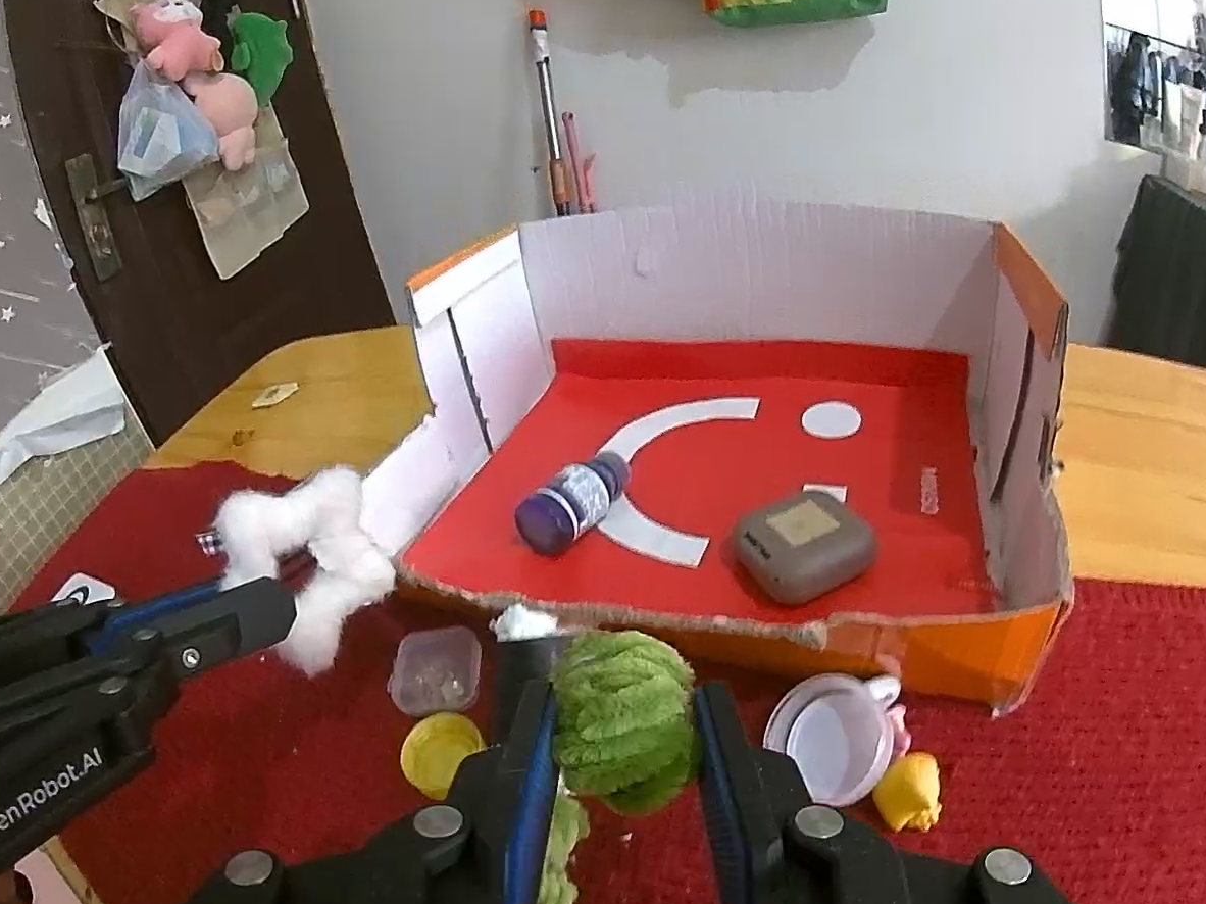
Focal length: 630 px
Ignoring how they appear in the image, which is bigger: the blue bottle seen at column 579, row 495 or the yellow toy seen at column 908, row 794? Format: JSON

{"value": "blue bottle"}

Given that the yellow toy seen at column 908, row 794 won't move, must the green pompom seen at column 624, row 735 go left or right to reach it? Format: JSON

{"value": "right"}

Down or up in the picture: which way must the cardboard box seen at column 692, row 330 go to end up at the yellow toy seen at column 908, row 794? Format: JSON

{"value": "down"}

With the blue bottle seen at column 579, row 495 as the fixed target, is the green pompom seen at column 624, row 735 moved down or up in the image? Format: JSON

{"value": "up"}

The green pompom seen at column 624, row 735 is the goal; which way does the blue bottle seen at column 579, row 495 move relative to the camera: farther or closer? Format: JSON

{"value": "closer"}

